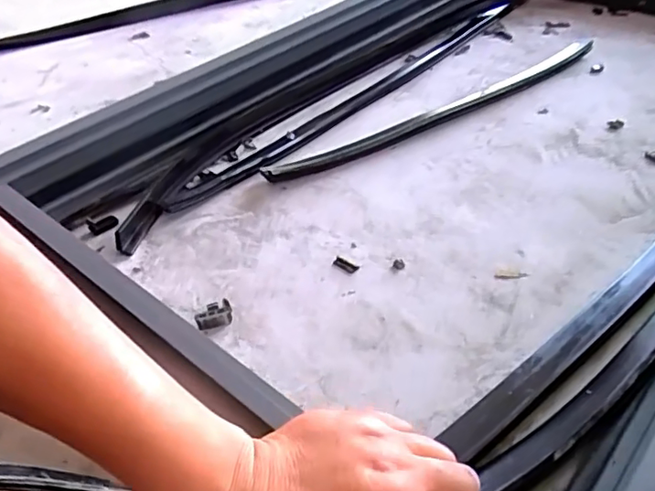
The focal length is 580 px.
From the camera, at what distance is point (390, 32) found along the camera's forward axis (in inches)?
35.59

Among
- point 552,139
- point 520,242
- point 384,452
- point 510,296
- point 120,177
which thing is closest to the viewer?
point 384,452

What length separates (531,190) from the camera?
61.3 cm

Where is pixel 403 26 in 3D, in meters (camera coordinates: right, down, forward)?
(0.120, -0.347, 0.924)

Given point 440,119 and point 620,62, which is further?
point 620,62

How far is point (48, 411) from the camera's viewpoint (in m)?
0.24

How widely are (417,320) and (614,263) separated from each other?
0.20 meters

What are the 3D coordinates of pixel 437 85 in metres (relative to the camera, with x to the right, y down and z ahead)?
(0.153, -0.222, 0.811)

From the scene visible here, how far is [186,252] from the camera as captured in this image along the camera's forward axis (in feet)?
1.82

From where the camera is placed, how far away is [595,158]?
2.179 ft

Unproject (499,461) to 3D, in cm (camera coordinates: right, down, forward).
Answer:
(11.2, 14.2, 37.8)

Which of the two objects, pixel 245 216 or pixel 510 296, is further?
pixel 245 216

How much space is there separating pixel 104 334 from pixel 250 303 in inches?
9.32

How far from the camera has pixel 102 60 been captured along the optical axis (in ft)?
3.08

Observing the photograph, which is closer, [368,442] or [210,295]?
[368,442]

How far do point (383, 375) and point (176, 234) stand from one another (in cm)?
26.1

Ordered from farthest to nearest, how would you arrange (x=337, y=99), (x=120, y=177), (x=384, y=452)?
(x=337, y=99), (x=120, y=177), (x=384, y=452)

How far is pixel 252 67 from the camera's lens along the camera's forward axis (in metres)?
0.73

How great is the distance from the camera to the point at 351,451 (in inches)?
10.64

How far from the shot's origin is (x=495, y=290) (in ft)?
1.65

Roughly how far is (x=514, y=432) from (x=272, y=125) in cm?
48.0

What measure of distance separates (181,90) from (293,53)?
0.18 metres

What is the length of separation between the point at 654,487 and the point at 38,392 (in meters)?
0.30
